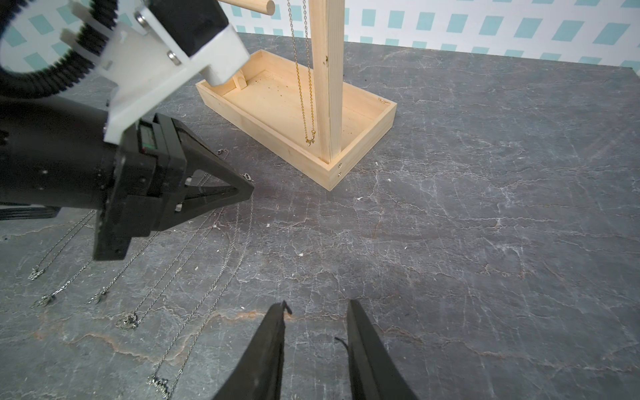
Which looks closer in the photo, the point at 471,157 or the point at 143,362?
the point at 143,362

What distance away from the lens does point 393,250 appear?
0.236 m

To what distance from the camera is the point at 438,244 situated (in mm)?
237

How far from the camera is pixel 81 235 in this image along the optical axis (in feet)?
0.896

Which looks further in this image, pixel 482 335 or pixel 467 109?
pixel 467 109

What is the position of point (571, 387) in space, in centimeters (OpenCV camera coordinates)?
(19.1, 13.5, 16.7)

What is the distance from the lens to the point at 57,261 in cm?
25.5

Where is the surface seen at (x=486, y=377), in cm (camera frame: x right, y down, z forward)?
(13.3, 13.3, 17.3)

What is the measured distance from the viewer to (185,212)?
0.176 metres

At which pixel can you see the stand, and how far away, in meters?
(276, 101), 0.406 meters

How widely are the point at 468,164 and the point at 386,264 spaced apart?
0.178 m

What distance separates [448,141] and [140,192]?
358 mm

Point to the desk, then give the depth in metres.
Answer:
(484, 208), 0.257 metres

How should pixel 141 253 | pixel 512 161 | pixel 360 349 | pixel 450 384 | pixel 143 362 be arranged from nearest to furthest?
pixel 360 349, pixel 450 384, pixel 143 362, pixel 141 253, pixel 512 161

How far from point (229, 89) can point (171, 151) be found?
0.352 metres

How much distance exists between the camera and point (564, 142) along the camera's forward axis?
0.306 m

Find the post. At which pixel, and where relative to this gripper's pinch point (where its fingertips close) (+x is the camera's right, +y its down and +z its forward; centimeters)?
(327, 85), offset (1.1, -14.2, 10.9)

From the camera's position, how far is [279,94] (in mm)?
418

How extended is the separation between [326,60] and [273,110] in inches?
8.68

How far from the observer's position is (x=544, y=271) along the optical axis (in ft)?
0.703
